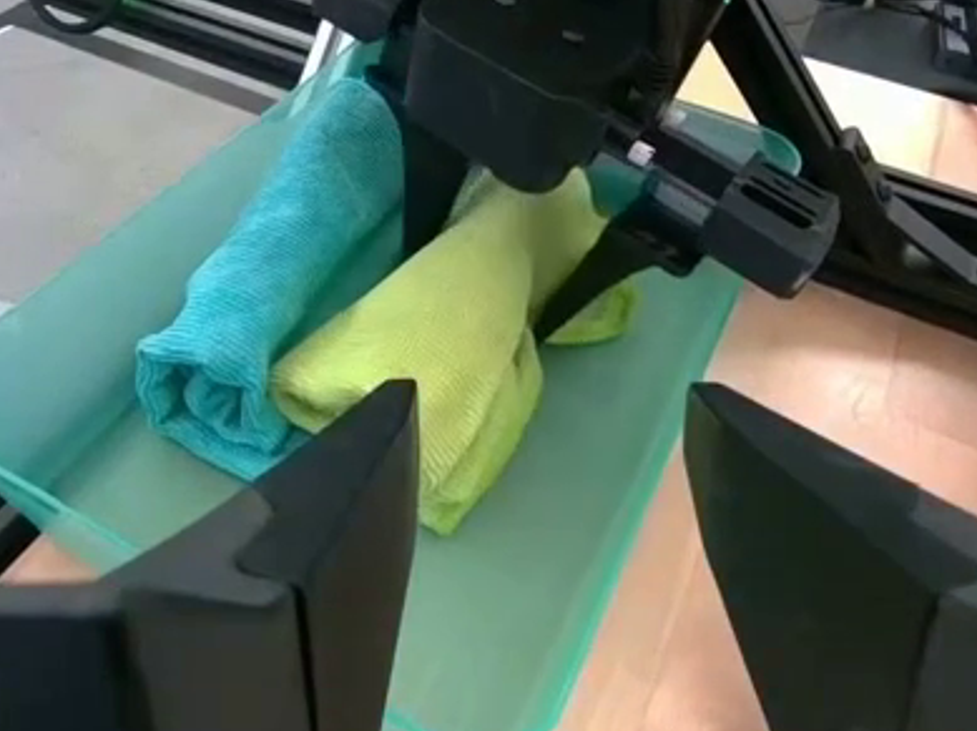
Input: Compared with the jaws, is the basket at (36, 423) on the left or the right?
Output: left
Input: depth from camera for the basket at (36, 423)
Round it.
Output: 25 centimeters
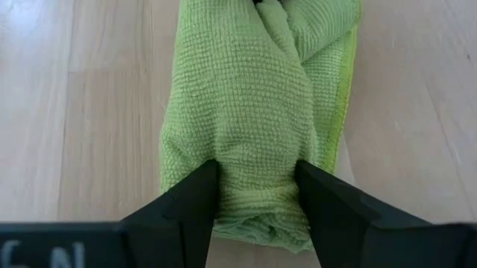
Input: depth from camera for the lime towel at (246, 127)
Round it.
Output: 10 centimeters
